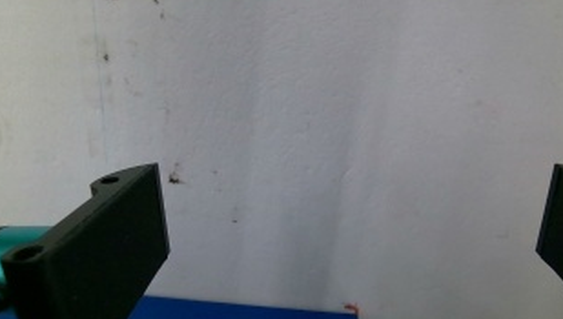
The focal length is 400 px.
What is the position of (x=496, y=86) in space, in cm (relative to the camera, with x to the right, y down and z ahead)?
(11.6, -3.9, 20.3)

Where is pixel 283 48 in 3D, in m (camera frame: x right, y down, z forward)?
(0.002, -0.059, 0.211)

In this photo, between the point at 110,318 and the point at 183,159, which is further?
the point at 183,159

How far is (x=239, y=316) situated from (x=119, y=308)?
0.556ft

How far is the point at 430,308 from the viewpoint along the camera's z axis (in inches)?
9.32

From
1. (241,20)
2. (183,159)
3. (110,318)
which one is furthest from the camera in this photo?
(183,159)

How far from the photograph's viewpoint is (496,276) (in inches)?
8.96

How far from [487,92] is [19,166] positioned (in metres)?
0.27

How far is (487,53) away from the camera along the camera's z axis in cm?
20.0

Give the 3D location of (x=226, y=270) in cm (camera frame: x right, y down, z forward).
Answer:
(-3.3, 6.8, 24.5)

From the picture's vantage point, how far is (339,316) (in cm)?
23.9

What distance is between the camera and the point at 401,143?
0.707 ft

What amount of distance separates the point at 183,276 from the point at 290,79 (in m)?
0.14

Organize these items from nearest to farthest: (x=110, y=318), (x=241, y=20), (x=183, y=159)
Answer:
(x=110, y=318), (x=241, y=20), (x=183, y=159)

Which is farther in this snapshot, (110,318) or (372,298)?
(372,298)

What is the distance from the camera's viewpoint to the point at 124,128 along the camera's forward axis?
23.1 cm

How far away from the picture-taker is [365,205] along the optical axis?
0.741 feet

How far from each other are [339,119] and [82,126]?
14.4cm

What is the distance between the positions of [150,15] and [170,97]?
0.04 m

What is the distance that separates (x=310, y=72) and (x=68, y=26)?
0.13 m

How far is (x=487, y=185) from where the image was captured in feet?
0.71

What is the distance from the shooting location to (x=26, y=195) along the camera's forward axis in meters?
0.25
